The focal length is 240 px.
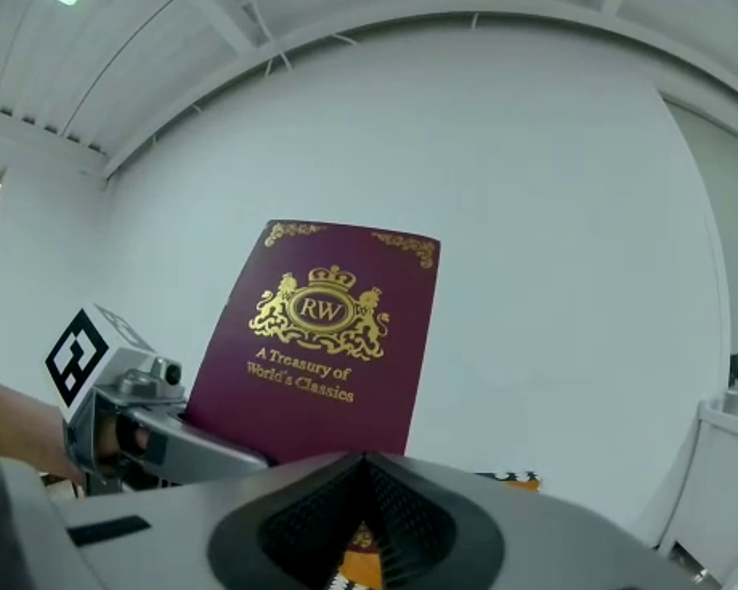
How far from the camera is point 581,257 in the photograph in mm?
677

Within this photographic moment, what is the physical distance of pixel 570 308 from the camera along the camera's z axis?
0.66m

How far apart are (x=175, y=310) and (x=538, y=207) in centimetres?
175.2

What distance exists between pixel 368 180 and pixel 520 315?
0.74m

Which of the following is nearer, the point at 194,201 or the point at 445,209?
the point at 445,209

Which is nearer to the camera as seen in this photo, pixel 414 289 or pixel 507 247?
pixel 414 289

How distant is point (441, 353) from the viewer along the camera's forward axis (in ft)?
2.46

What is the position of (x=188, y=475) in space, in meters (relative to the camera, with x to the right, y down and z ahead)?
(-0.111, 0.104, 0.100)

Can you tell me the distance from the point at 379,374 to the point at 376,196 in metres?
0.88

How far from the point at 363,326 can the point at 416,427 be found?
2.343 feet

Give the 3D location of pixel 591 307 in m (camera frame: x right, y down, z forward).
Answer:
(0.734, 0.011, 0.642)

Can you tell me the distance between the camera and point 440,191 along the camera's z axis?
85.3cm

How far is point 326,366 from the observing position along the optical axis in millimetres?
152

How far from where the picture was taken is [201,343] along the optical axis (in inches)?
41.25

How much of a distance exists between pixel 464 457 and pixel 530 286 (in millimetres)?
609

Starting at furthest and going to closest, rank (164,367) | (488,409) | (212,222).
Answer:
(212,222)
(488,409)
(164,367)

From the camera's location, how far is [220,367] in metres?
0.15

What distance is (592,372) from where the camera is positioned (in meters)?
0.60

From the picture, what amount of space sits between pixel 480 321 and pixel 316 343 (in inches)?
27.61

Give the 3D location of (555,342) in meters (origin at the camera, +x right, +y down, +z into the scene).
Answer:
(0.602, 0.132, 0.657)

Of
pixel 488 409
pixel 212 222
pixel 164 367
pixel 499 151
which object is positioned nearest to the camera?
pixel 164 367

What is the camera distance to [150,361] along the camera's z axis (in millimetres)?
160

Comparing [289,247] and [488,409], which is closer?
[289,247]
